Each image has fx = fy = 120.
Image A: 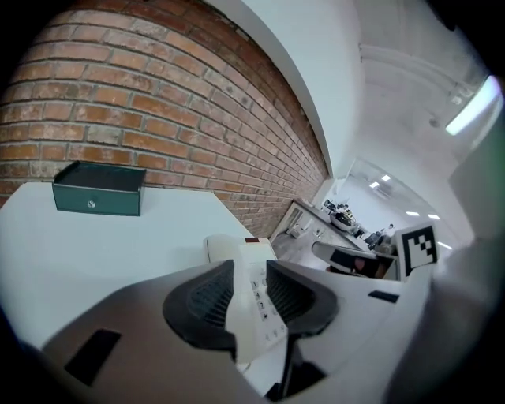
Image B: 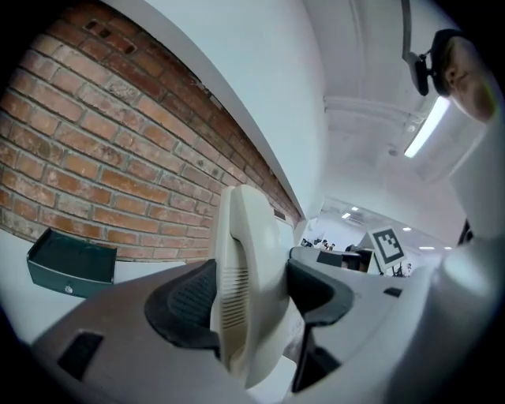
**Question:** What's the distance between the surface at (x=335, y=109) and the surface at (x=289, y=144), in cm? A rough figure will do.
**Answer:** 141 cm.

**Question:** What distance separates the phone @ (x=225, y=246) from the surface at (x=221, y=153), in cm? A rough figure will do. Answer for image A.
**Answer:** 45 cm.

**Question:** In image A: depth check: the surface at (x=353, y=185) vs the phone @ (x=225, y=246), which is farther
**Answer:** The surface at (x=353, y=185).

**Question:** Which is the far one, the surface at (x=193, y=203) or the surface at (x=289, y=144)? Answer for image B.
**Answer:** The surface at (x=289, y=144).

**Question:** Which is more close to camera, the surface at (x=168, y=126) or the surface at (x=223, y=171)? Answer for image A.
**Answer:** The surface at (x=168, y=126).

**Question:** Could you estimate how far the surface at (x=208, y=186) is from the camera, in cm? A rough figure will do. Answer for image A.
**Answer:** 57 cm.

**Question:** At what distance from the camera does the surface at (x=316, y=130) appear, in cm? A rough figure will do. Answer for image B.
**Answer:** 120 cm.

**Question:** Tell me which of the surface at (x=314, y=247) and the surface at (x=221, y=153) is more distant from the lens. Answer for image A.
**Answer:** The surface at (x=221, y=153).

